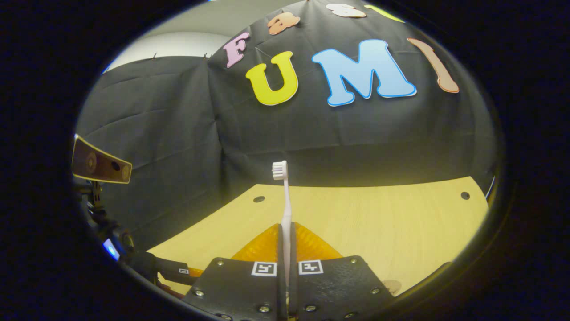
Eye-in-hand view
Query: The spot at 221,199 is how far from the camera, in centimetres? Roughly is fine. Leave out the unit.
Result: 91
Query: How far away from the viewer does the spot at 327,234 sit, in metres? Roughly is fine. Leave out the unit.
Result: 0.31
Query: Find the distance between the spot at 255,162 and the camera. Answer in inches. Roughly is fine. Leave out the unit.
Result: 32
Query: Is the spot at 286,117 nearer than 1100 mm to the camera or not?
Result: yes
